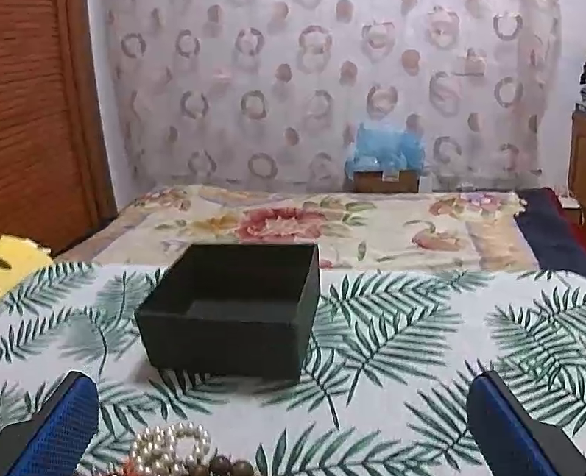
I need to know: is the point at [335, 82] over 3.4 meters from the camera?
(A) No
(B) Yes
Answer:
A
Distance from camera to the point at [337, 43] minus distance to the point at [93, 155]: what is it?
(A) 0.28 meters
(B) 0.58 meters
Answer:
B
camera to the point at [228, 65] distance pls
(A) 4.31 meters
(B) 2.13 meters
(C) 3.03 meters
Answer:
B
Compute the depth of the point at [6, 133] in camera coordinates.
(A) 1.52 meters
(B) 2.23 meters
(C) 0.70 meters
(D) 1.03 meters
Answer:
D
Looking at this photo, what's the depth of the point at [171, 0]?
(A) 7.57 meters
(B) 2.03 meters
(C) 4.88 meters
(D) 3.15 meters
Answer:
B
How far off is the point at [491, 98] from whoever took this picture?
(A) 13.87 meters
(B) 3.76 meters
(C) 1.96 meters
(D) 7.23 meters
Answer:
C
